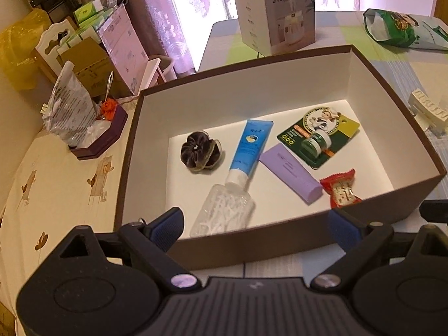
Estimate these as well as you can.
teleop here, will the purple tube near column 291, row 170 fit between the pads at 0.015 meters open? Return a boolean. False
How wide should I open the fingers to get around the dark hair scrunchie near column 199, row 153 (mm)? 63 millimeters
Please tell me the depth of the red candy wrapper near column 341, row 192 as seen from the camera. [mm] 300 millimeters
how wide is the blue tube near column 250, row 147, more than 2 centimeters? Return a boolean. True
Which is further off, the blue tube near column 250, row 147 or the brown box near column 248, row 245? The blue tube
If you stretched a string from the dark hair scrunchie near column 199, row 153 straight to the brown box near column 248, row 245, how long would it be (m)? 0.175 meters
